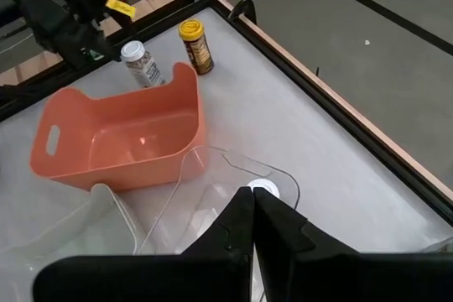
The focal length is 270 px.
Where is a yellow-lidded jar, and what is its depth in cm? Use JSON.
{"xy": [195, 44], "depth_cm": 52.7}
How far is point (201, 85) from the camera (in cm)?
59.5
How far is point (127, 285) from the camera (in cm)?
3.5
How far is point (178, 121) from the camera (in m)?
0.550
